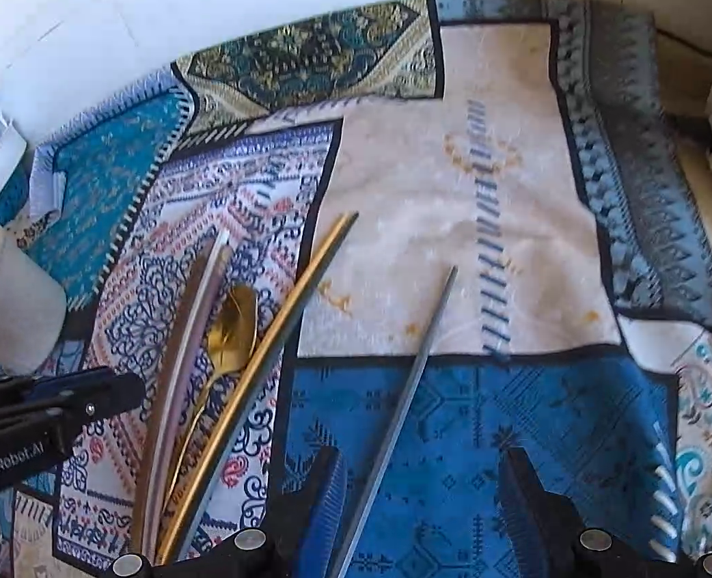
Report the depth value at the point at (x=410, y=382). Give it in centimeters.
From where the picture was taken, the point at (x=410, y=382) is about 19.2 centimeters away.
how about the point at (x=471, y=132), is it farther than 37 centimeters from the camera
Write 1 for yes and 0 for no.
0
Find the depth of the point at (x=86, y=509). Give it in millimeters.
The point at (x=86, y=509) lies at roughly 199 millimeters from the camera.
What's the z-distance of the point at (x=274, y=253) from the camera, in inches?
Seen from the camera, the point at (x=274, y=253) lies at a depth of 9.9 inches.
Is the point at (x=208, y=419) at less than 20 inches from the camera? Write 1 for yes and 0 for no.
1
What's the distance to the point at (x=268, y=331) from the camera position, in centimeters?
The distance between the lens and the point at (x=268, y=331) is 22.0 centimeters.
